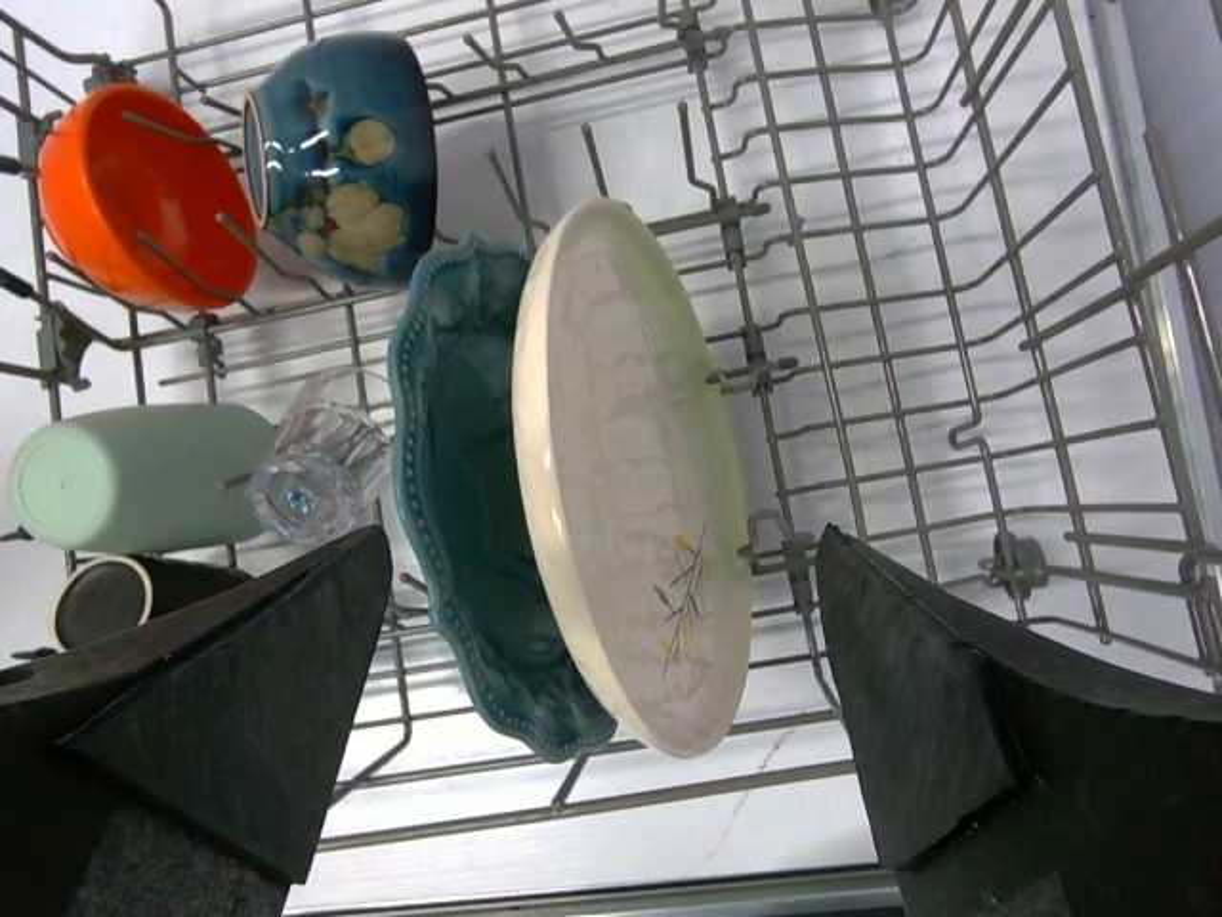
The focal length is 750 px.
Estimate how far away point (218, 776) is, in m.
0.090
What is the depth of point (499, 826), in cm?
43.1
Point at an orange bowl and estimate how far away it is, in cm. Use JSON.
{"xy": [121, 180], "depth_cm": 35.2}
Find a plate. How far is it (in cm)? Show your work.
Pixel: (631, 476)
Opposite edges: (576, 208), (685, 755)
Size in pixels = sqrt((685 - 576)^2 + (755 - 208)^2) = 558 px
Physical size ≈ 18.6 cm
Distance from the camera = focal length * physical size / size in pixels = 750 * 18.6 / 558 = 25.0 cm
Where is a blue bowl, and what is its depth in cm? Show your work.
Pixel: (451, 344)
Opposite edges: (437, 251), (531, 748)
Size in pixels = sqrt((531 - 437)^2 + (748 - 251)^2) = 506 px
Physical size ≈ 17.3 cm
Distance from the camera = focal length * physical size / size in pixels = 750 * 17.3 / 506 = 25.6 cm
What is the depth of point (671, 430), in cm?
30.0
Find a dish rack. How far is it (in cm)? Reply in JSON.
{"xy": [940, 310], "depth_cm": 40.9}
